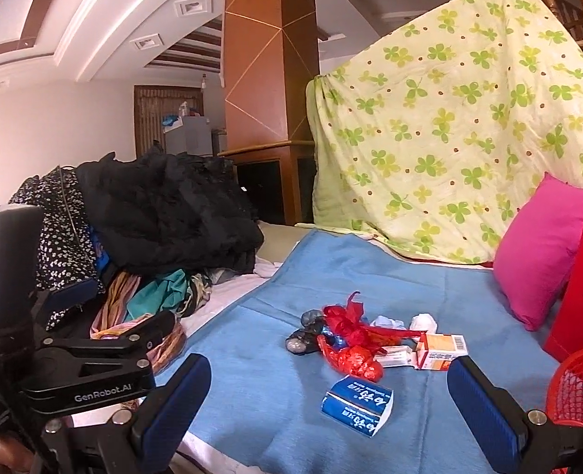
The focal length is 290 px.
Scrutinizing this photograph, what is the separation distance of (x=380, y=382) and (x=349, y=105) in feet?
3.891

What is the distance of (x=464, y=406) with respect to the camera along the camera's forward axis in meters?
0.078

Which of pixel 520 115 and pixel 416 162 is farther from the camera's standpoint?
pixel 416 162

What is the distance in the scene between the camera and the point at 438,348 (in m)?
0.390

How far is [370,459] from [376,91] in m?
1.323

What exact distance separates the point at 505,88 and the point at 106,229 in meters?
1.475

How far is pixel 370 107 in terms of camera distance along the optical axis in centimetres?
116.7

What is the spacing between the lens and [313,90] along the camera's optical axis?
1280mm

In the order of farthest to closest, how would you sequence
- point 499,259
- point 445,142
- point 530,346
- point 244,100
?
point 244,100, point 445,142, point 499,259, point 530,346

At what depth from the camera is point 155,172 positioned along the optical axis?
0.963 m

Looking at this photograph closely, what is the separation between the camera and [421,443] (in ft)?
0.906

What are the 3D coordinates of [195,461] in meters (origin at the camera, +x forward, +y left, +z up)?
(0.397, 0.202, -0.414)

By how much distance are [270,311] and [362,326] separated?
0.970 feet

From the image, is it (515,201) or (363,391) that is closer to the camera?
(363,391)

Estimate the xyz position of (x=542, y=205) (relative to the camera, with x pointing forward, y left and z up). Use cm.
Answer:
(51.5, -63.0, 10.6)

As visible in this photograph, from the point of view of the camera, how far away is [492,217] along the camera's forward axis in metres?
0.907

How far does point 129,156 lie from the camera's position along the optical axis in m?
4.032

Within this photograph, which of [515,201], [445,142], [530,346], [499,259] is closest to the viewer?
[530,346]

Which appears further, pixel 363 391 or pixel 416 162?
pixel 416 162

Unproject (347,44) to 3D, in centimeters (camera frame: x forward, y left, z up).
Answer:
(361.8, -74.0, 302.0)

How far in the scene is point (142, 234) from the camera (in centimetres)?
77.1

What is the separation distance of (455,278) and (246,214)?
0.801 metres

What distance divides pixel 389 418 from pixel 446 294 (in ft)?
1.429
